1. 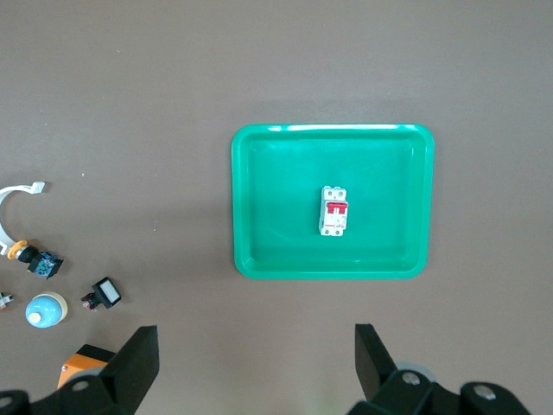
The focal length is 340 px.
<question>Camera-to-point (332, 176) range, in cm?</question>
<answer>About 58.1 centimetres.</answer>
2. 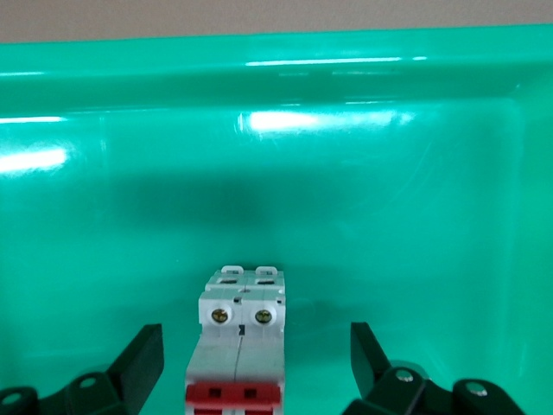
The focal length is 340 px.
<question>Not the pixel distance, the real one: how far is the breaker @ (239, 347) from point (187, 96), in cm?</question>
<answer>About 11.2 centimetres.</answer>
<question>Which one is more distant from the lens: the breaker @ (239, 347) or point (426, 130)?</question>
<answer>Point (426, 130).</answer>
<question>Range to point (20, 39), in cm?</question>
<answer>About 15.5 centimetres.</answer>
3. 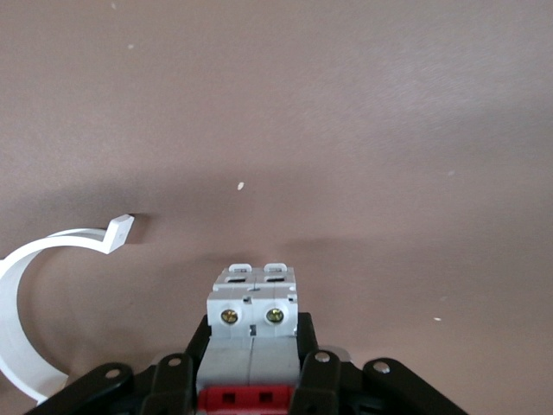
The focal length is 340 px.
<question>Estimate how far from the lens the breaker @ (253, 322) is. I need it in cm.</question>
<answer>About 13.1 centimetres.</answer>
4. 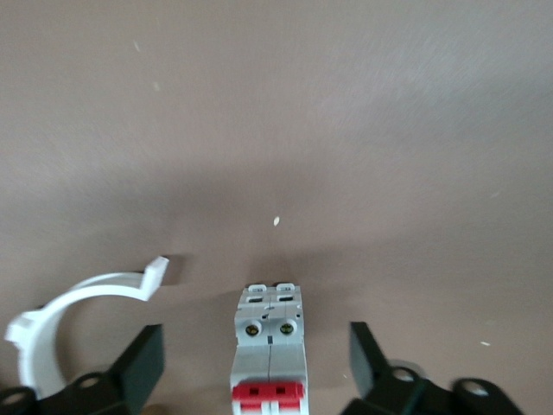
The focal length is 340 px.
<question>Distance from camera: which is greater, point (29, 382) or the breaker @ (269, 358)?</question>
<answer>Point (29, 382).</answer>
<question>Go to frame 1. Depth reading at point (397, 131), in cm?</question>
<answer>About 54.4 centimetres.</answer>
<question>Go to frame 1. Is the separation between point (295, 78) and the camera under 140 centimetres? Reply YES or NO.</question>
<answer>YES.</answer>
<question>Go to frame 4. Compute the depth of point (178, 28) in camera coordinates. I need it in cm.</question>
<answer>About 18.1 centimetres.</answer>
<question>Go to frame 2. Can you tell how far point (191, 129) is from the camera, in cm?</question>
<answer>About 16.2 centimetres.</answer>
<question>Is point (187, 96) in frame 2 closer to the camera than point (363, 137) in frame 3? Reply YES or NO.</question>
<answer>YES.</answer>
